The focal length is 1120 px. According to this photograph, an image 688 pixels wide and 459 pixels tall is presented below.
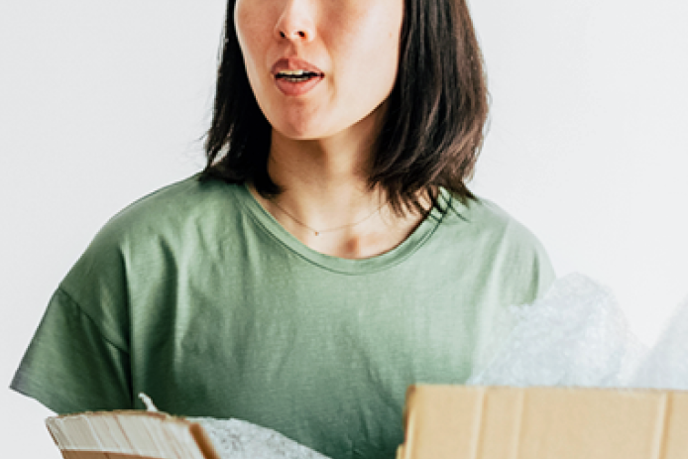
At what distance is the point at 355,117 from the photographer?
0.93 metres

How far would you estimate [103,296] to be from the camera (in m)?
0.92

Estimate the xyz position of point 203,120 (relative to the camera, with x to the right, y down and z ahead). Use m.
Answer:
(-0.20, -0.15, 1.58)

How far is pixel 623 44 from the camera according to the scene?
183 cm

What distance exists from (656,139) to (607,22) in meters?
0.20

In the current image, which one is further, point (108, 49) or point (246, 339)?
point (108, 49)

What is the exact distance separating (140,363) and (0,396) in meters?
0.68

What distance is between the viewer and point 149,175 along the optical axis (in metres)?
1.60

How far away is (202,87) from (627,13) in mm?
694

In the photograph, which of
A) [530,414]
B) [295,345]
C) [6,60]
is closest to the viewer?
[530,414]

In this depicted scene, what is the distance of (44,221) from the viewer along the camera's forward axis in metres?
1.56

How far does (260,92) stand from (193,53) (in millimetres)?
746

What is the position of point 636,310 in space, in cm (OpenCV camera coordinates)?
(46, 13, 180)

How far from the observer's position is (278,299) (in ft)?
3.04

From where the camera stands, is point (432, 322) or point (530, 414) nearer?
point (530, 414)

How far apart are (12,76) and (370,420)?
889 millimetres

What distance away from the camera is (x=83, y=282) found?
930 millimetres

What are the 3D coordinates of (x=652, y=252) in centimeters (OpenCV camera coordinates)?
(49, 4, 183)

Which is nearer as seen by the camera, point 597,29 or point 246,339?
point 246,339

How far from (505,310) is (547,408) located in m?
0.50

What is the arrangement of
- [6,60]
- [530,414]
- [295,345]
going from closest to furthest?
[530,414]
[295,345]
[6,60]

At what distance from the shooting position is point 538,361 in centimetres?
61

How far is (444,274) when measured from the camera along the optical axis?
38.3 inches
